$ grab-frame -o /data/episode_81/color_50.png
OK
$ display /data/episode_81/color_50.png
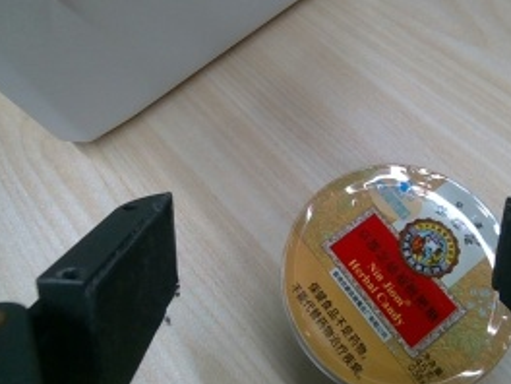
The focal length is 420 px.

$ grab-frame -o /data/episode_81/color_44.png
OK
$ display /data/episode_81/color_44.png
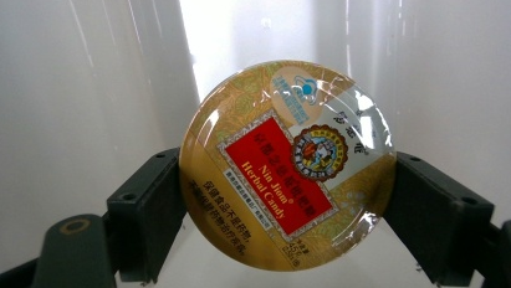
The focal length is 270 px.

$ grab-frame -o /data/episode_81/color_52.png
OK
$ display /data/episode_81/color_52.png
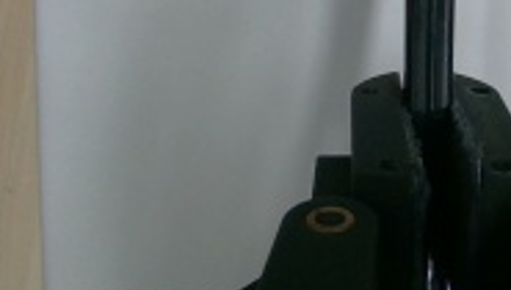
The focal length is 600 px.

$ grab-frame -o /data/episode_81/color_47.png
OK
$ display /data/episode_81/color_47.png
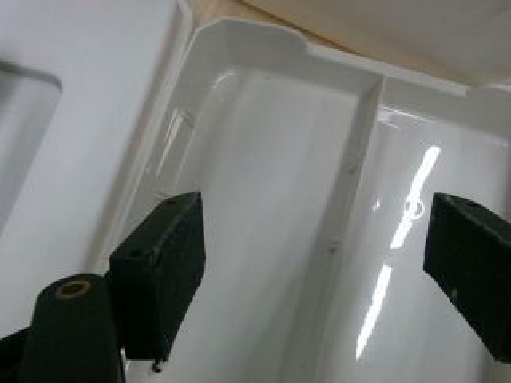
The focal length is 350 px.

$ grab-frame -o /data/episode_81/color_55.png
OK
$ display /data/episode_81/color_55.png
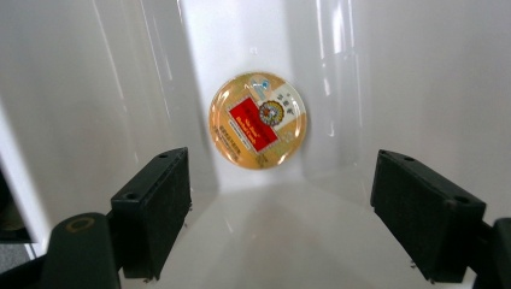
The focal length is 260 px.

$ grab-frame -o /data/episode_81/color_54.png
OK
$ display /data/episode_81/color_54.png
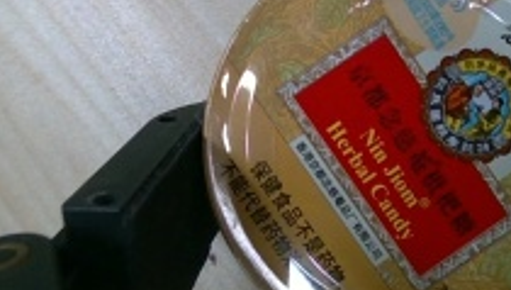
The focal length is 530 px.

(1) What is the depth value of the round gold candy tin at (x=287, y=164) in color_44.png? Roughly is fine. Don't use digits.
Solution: Eight centimetres
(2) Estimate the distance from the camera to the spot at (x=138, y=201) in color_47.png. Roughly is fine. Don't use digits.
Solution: Fifteen centimetres
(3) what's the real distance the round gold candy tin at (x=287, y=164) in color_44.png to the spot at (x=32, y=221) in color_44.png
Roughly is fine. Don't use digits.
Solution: Twenty-three centimetres
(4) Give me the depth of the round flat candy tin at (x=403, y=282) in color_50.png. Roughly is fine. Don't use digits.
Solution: Twelve centimetres
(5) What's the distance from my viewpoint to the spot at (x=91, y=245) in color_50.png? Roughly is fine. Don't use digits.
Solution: Eight centimetres
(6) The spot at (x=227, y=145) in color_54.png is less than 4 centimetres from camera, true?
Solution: No
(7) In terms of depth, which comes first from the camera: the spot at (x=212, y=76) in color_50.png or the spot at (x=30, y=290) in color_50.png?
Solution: The spot at (x=30, y=290) in color_50.png
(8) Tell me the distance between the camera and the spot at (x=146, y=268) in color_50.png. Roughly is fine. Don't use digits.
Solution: Eight centimetres
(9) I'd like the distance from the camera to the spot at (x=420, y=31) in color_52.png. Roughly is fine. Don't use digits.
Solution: Nine centimetres
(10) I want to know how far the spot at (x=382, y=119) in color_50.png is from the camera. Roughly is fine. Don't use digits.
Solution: Seventeen centimetres
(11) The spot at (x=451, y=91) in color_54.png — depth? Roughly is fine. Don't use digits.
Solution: Eight centimetres
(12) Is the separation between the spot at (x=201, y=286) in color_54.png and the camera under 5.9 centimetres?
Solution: No
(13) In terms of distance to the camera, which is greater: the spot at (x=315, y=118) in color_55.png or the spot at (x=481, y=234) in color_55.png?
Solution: The spot at (x=315, y=118) in color_55.png
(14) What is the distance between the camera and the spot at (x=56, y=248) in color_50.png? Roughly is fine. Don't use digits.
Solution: Sixteen centimetres
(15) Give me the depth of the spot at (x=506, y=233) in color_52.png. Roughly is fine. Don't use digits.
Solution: Eight centimetres
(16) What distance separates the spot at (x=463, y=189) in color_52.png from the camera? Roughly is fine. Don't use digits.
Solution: Eight centimetres
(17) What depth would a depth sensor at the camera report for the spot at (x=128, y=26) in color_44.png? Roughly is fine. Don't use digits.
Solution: Sixteen centimetres
